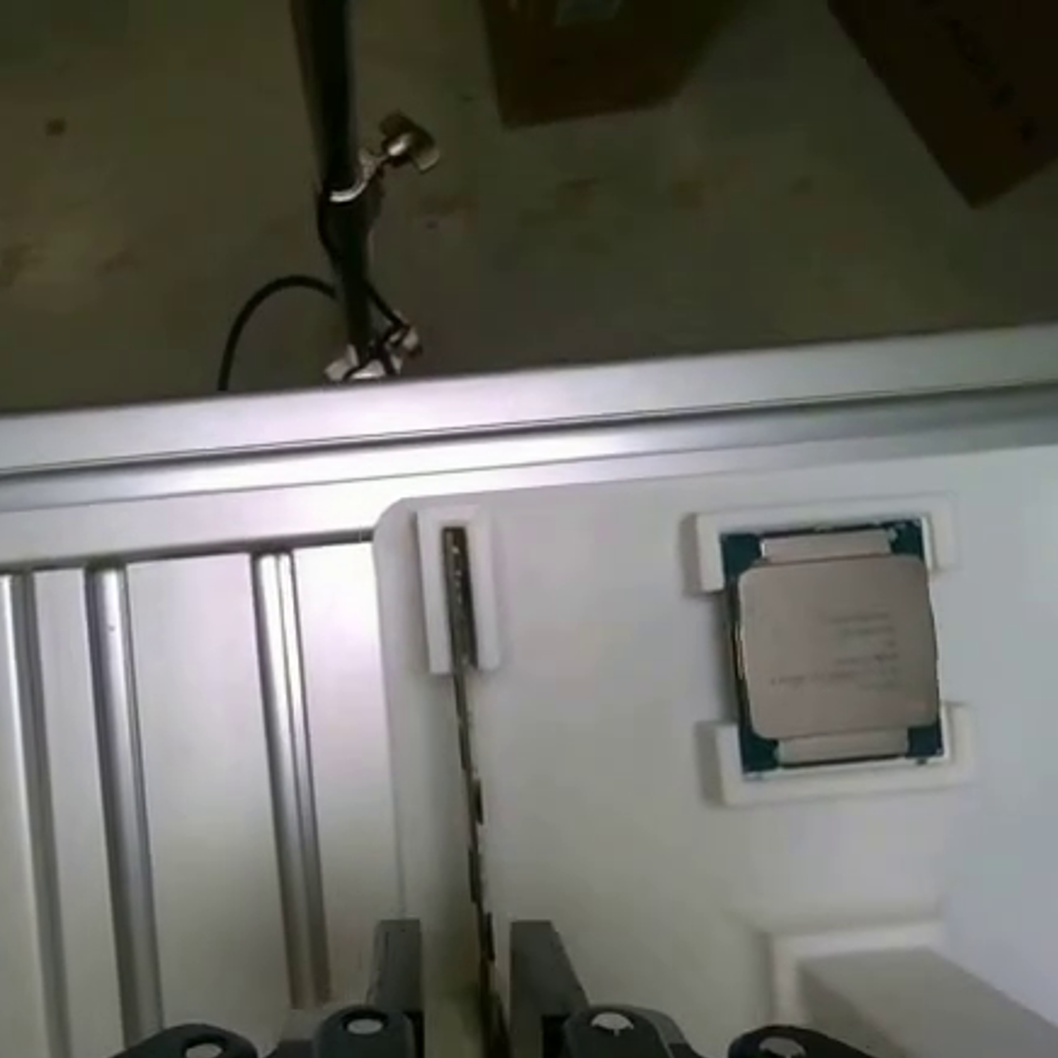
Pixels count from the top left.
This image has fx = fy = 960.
For a two-finger grasp, how wide is the processor chip? (in m) Roughly is fine. Format: JSON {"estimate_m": 0.04}
Estimate the distance from the camera to the processor chip. (in m) Roughly is fine. Format: JSON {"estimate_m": 0.20}
